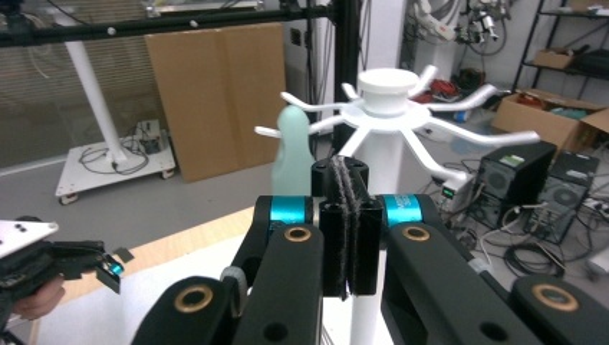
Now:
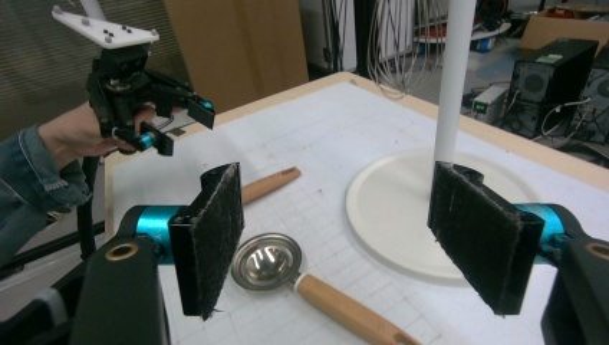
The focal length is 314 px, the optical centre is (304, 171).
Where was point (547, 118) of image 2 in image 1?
[508, 214]
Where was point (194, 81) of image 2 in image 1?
[172, 132]
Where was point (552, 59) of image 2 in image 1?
[514, 161]
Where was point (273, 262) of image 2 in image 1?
out of view
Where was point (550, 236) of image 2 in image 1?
on the gripper
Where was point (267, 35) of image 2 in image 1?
[251, 93]
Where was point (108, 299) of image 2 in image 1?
on the gripper
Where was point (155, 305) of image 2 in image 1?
on the gripper
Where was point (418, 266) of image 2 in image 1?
out of view
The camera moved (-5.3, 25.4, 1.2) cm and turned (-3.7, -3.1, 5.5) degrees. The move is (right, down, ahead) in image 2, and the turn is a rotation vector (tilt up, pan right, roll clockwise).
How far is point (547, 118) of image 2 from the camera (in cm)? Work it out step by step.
Match in image 1: (508, 214)
Lens distortion: small
Corrected for the turn = (508, 214) rotated by (3.7, 3.1, -5.5) degrees = (534, 174)
Disparity in y = 174 - 118 = 56 px
Pixels from centre = 174 - 171 = 3 px
Depth = (focal length * move down - pixels from centre * move ahead) / disparity = (314 * 25.4 - 3 * 1.2) / 56 = (7975.6 - 3.6) / 56 = 7972 / 56 = 142.4 cm
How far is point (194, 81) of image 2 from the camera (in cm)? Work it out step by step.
Match in image 1: (172, 132)
Lens distortion: small
Corrected for the turn = (172, 132) rotated by (3.7, 3.1, -5.5) degrees = (186, 124)
Disparity in y = 124 - 81 = 43 px
Pixels from centre = 124 - 171 = -47 px
Depth = (focal length * move down - pixels from centre * move ahead) / disparity = (314 * 25.4 - (-47) * 1.2) / 43 = (7975.6 - (-56.4)) / 43 = 8032 / 43 = 186.8 cm
